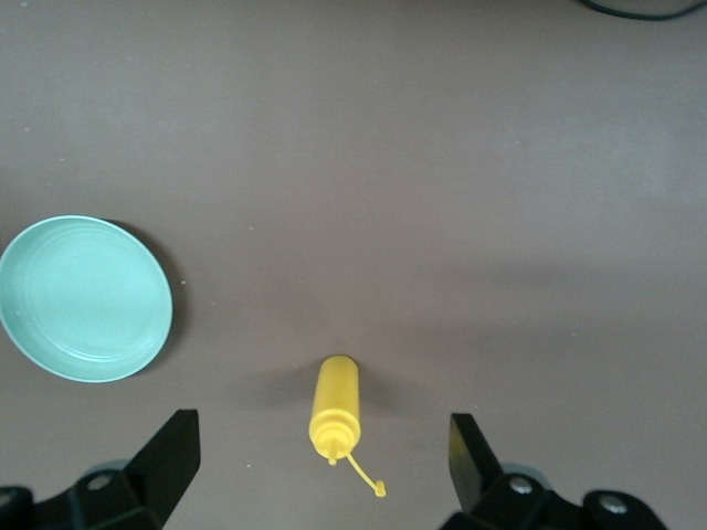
Operator: How far away along the pointing direction is the yellow squeeze bottle from the gripper fingertips? No need to be exact.
Robot: 211 millimetres
Operator: Tell me the up/down offset of the yellow squeeze bottle relative to the end effector's line of sight in the wrist image. No need to be exact.
Robot: 111 millimetres down
